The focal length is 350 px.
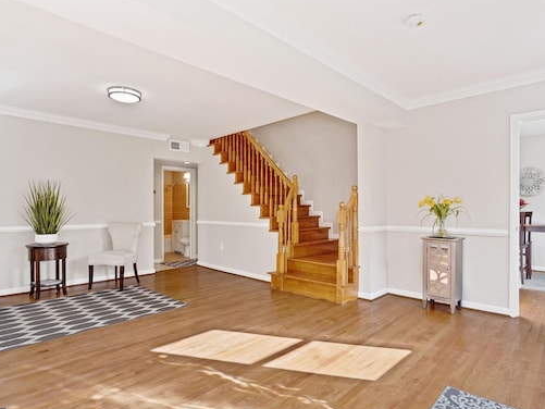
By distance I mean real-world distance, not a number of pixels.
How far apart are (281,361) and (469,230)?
266 cm

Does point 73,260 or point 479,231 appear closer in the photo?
point 479,231

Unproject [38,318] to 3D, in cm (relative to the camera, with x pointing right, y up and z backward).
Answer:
(-246, -120, -375)

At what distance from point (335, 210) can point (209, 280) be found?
92.4 inches

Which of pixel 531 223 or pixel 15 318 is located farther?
pixel 531 223

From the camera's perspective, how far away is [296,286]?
187 inches

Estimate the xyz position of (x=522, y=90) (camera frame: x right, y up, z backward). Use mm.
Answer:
(2584, 1174, -3555)

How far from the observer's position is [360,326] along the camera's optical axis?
11.3 feet

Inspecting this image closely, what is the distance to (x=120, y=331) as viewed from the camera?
3.37 metres

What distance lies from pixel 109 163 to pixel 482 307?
552 centimetres

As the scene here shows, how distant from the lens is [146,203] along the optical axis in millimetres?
6059

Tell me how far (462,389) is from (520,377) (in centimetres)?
50

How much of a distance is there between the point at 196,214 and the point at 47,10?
556 cm

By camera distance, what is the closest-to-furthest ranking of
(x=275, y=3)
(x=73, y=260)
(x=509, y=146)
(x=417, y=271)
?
1. (x=275, y=3)
2. (x=509, y=146)
3. (x=417, y=271)
4. (x=73, y=260)

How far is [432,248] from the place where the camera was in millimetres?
3929

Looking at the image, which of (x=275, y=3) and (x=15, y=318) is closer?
(x=275, y=3)

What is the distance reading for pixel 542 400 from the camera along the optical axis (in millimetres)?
2131

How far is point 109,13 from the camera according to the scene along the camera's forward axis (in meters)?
1.89

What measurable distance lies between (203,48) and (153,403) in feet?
7.41

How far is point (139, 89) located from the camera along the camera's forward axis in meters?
3.87

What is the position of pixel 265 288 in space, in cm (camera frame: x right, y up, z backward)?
(-9, -122, -507)

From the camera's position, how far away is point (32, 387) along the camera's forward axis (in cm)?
234

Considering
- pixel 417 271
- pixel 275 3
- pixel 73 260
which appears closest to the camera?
pixel 275 3
